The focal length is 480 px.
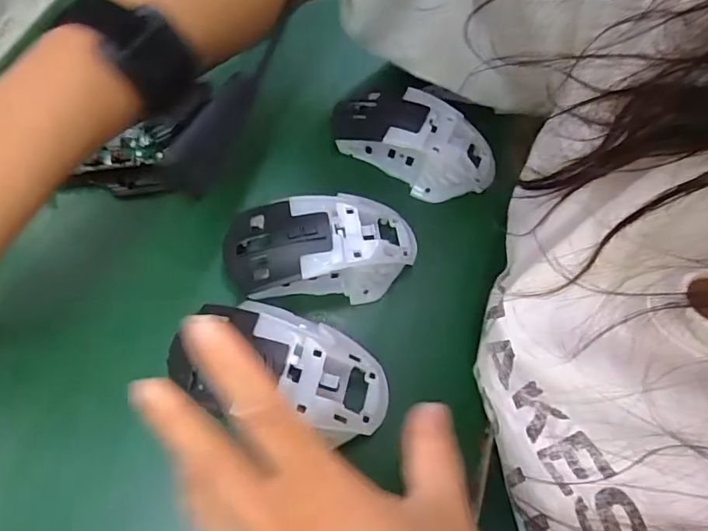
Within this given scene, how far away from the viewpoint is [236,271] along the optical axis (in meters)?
0.270

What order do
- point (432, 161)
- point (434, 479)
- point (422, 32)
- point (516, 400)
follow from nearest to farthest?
1. point (434, 479)
2. point (516, 400)
3. point (422, 32)
4. point (432, 161)

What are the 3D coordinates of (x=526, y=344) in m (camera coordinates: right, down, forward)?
(0.068, 0.031, 0.200)

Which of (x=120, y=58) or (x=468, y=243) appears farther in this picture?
(x=468, y=243)

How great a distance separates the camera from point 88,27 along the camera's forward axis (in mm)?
189

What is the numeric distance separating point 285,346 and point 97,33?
163 millimetres

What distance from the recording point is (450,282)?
0.336 metres

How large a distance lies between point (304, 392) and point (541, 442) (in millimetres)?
105

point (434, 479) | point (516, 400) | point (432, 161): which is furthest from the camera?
point (432, 161)

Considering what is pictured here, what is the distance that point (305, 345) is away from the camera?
245mm

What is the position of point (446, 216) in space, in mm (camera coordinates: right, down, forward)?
(62, -34, 333)

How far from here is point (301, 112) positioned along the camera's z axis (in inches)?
13.51

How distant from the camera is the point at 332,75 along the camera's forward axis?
1.218ft

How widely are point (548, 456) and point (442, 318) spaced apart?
137mm

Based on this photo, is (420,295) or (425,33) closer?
(425,33)

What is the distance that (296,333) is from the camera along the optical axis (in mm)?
247

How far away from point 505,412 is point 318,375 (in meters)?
0.088

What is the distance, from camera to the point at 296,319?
0.864ft

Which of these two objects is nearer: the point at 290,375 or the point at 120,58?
the point at 120,58

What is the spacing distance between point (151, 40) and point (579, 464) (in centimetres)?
24.5

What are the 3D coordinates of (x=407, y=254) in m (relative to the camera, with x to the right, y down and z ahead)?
(0.032, -0.007, 0.301)

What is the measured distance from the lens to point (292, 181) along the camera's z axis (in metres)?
0.327

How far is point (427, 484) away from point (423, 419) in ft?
0.103
